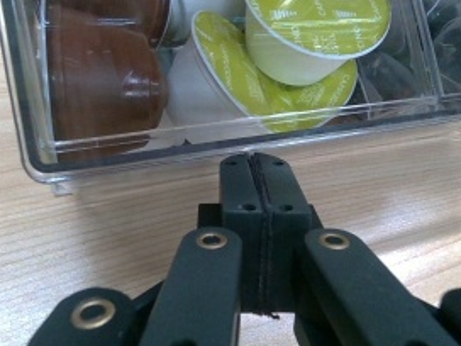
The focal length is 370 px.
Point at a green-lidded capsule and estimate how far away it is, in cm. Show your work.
Pixel: (312, 19)
Edges: (246, 37), (382, 37)
Size in the image = 382 - 246 = 136 px
True size ~ 4.5 cm
Distance from the camera = focal length * true size / size in the image = 370 * 4.5 / 136 = 12.2 cm
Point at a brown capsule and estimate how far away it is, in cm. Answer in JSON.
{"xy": [100, 80], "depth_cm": 10.2}
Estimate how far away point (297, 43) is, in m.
0.115
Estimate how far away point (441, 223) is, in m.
0.202
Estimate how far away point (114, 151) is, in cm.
10.2
